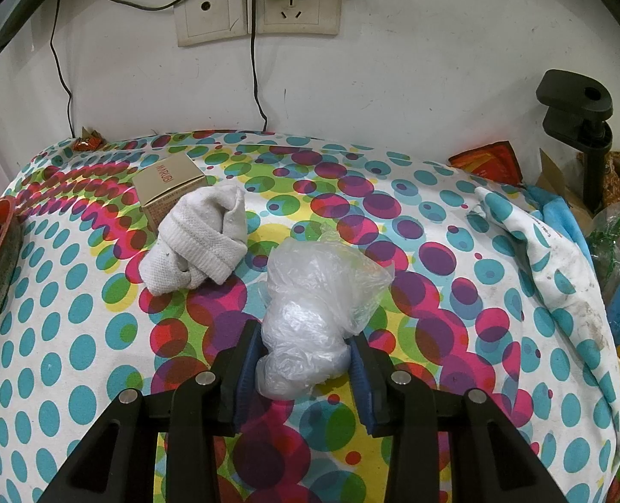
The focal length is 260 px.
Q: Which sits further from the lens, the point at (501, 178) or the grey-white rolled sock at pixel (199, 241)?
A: point at (501, 178)
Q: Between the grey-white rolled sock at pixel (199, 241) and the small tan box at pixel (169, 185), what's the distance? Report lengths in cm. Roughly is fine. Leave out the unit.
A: 5
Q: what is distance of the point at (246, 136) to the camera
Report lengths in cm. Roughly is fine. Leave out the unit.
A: 27
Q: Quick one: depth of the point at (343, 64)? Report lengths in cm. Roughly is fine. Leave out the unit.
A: 21
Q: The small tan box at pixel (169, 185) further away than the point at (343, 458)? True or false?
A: true
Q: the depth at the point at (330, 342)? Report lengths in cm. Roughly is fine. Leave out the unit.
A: 10
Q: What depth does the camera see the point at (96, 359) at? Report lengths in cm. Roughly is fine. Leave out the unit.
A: 11
